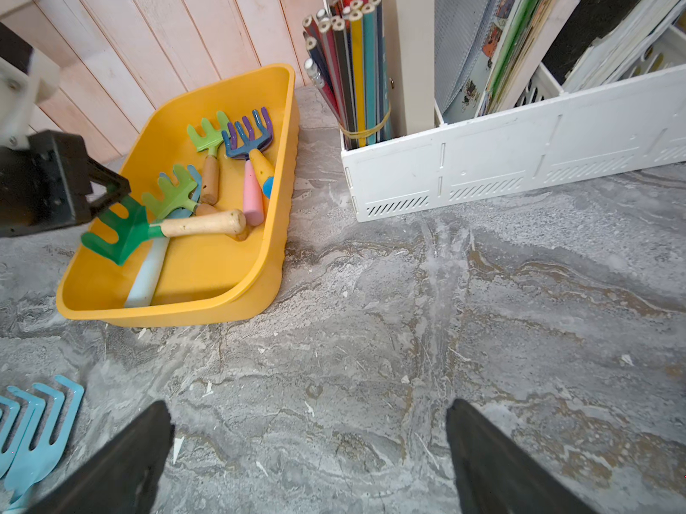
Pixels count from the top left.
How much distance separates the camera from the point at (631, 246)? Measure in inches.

10.0 in

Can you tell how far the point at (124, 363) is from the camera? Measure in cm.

29.9 cm

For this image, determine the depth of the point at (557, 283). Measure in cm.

25.3 cm

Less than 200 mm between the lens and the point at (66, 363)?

no

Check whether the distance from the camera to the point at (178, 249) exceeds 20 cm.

yes

